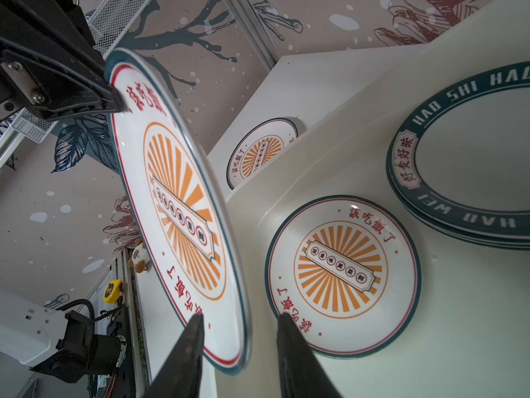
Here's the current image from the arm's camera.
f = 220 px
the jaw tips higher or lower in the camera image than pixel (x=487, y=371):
higher
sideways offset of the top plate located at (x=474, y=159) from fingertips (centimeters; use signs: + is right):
24
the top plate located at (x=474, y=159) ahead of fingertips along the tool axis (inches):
6
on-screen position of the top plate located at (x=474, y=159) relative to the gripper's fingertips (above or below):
above
